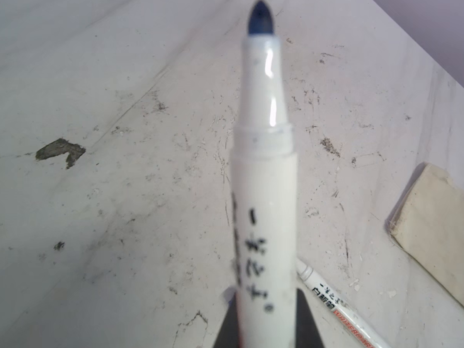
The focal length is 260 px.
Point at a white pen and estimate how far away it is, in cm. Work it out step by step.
Pixel: (262, 153)
Edges: (232, 192), (296, 192)
Apparent size = 296 - 232 = 64 px
Actual size ≈ 1.4 cm
Depth = focal length · actual size / apparent size = 260 · 1.4 / 64 = 5.7 cm
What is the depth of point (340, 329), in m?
0.210
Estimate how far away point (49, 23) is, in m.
0.268
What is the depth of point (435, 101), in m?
0.420
